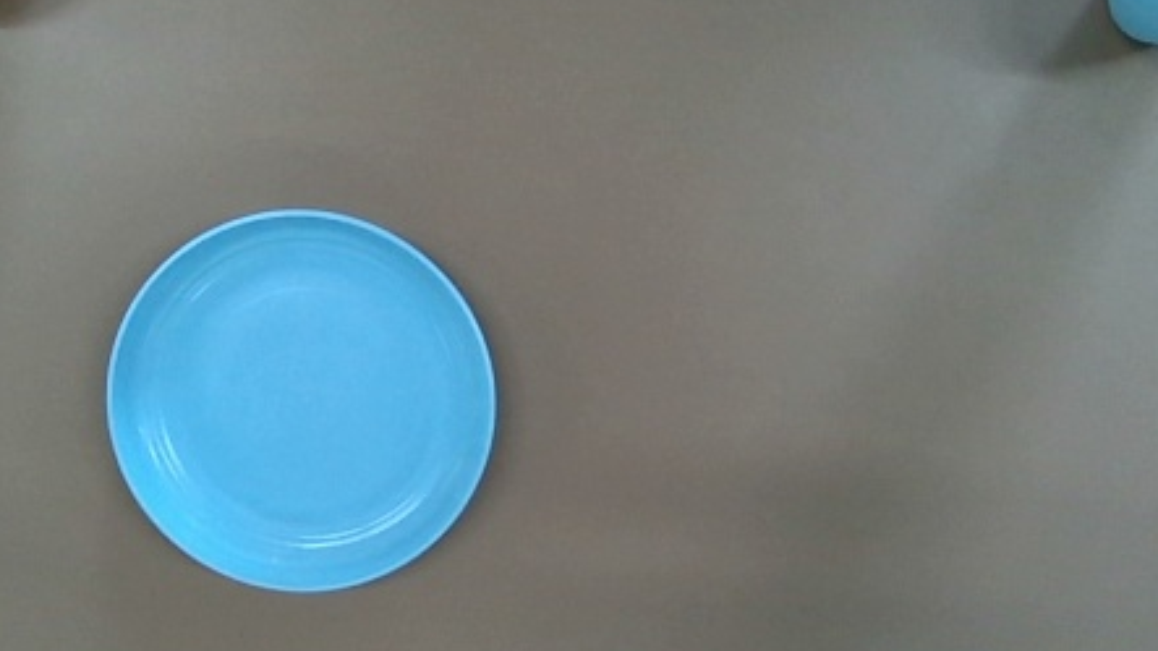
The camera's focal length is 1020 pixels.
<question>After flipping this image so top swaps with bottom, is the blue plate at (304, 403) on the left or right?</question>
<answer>Left</answer>
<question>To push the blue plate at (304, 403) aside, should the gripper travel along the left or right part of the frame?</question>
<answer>Left</answer>
